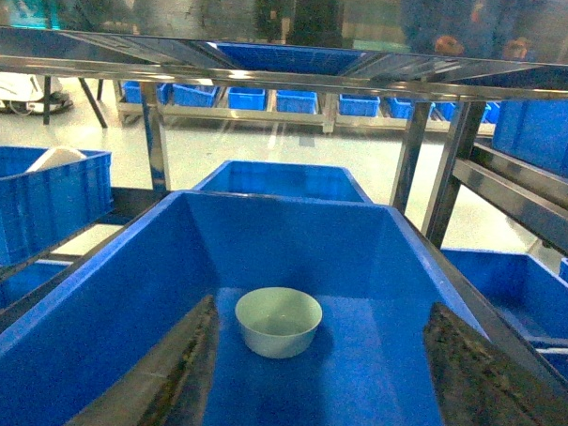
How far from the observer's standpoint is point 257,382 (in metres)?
0.451

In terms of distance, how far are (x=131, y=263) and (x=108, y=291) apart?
2.06 inches

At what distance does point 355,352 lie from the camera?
51.3cm

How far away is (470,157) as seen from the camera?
918 millimetres

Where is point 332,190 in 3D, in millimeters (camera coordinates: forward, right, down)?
(1034, 134, -63)

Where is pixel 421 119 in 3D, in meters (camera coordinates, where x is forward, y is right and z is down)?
(0.915, 0.334, -0.227)

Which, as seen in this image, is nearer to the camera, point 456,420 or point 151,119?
point 456,420

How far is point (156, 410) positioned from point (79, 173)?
3.168ft

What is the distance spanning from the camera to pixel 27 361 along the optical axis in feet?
0.849

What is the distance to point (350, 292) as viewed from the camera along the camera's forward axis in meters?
0.640

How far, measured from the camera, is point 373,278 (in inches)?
24.49

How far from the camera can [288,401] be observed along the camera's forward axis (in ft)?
1.402

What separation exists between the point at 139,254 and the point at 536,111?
89.5 centimetres

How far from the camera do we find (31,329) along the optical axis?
26.3cm

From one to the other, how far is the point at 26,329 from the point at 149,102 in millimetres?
771

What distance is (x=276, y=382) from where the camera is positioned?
0.453 m

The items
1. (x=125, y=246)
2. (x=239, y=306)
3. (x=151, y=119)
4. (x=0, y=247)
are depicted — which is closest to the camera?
(x=125, y=246)

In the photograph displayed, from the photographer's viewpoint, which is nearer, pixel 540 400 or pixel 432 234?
pixel 540 400

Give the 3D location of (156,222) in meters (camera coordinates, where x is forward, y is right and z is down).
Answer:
(0.486, -0.165, 0.013)

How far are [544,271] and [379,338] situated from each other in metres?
0.936

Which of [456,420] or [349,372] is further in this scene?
[349,372]

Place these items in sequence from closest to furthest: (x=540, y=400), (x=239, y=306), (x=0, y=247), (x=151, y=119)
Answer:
(x=540, y=400)
(x=239, y=306)
(x=0, y=247)
(x=151, y=119)

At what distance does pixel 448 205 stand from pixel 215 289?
0.661 meters
